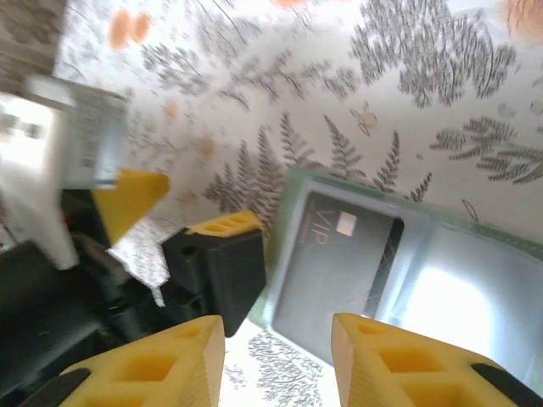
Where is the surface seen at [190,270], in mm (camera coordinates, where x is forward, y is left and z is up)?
(143, 36, -29)

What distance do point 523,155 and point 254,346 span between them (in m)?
0.184

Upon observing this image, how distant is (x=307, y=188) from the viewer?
0.656 feet

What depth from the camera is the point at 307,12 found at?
0.676 ft

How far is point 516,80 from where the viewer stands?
14.2cm

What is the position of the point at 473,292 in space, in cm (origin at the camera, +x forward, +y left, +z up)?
(14.6, -8.9, -4.0)

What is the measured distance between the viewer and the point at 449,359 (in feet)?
0.212

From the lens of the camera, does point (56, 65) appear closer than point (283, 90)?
No

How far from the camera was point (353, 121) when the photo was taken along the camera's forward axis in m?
0.185

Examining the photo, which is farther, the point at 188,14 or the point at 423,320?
the point at 188,14

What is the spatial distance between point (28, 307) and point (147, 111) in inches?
8.36

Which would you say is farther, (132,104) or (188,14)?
(132,104)

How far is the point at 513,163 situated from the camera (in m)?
0.141

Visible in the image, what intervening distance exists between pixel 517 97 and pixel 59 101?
18.8 cm

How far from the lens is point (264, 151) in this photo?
221 millimetres

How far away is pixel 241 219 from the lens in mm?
187

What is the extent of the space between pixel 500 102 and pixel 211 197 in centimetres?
18.4

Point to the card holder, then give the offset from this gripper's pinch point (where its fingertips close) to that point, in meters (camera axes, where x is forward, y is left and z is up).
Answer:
(475,288), offset (0.053, -0.089, -0.002)
